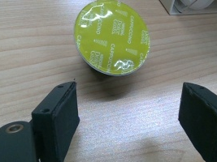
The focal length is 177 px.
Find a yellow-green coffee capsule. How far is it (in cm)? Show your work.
Pixel: (114, 38)
Endpoints: (74, 38), (149, 38)
Apparent size = 149 − 74 = 75 px
True size ≈ 5.2 cm
Depth = focal length × true size / apparent size = 177 × 5.2 / 75 = 12.3 cm
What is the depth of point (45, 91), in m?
0.13
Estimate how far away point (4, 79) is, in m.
0.13
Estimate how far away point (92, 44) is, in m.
0.11
